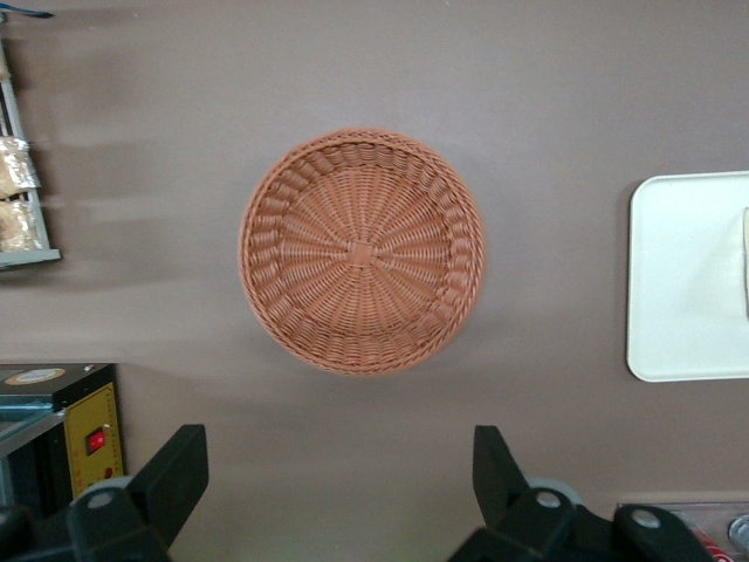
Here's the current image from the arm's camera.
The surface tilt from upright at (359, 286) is 89 degrees.
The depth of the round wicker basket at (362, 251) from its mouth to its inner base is 4.4 centimeters.
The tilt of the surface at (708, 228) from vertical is 90 degrees.
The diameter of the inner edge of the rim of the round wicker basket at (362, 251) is 27.6 centimeters.
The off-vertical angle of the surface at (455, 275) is 35 degrees.
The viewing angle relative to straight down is 8 degrees.
